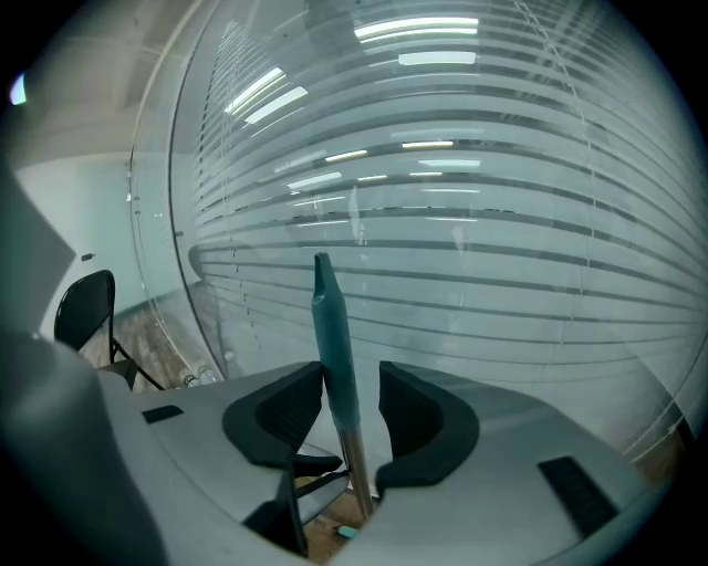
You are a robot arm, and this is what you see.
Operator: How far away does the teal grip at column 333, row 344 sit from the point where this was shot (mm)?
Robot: 95 millimeters
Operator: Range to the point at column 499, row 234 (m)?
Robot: 0.088 meters
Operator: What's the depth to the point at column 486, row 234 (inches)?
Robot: 3.6 inches
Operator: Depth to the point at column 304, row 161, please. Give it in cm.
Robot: 12.8 centimeters
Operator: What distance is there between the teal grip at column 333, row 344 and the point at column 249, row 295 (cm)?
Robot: 18.1 centimeters
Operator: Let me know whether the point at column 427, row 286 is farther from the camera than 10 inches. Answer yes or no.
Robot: no
